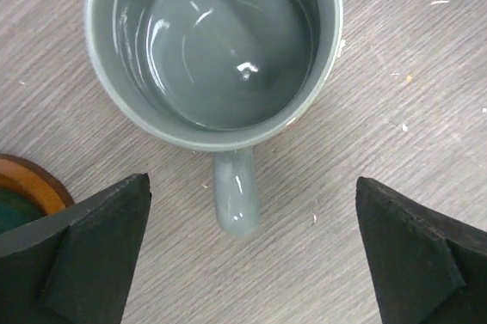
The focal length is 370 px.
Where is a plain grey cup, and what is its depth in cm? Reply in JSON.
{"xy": [213, 3], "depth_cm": 15.2}
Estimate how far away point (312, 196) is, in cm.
23.1
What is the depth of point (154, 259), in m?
0.236
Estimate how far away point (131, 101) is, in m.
0.131
